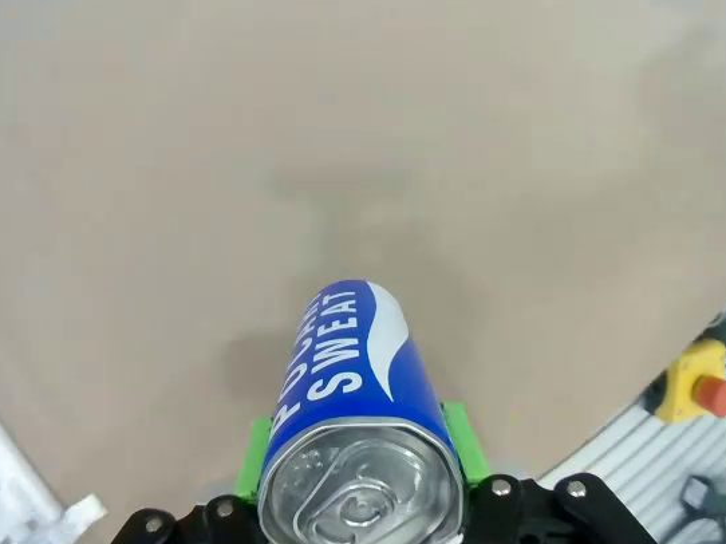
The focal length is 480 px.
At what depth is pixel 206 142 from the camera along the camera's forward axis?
26.6cm

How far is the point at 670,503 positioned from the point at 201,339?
0.577 metres

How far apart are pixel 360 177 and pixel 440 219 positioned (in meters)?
0.052

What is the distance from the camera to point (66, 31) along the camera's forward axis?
0.249 m

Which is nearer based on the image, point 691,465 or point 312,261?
point 312,261

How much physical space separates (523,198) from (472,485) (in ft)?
0.715

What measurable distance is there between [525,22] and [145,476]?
1.276 feet

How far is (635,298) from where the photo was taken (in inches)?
11.73

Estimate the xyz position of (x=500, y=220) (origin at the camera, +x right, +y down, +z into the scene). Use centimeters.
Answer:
(8.3, -3.2, 28.5)

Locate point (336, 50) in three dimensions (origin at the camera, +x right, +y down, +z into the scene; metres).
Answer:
(-0.015, -0.133, 0.270)

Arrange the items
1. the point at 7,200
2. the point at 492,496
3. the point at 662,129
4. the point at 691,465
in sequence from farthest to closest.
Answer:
1. the point at 691,465
2. the point at 662,129
3. the point at 7,200
4. the point at 492,496

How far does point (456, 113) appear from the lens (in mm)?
279

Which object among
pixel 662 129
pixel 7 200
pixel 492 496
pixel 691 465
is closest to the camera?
pixel 492 496

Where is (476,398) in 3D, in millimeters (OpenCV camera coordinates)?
(71, 79, 291)

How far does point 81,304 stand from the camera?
264mm

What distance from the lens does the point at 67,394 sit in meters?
0.266

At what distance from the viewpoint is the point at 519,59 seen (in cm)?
28.1

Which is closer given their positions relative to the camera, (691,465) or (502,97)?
(502,97)

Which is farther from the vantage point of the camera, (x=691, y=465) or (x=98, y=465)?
(x=691, y=465)

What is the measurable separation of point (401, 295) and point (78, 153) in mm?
217

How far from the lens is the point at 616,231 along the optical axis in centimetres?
29.4

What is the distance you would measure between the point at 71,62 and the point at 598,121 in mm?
345

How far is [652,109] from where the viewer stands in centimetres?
29.2
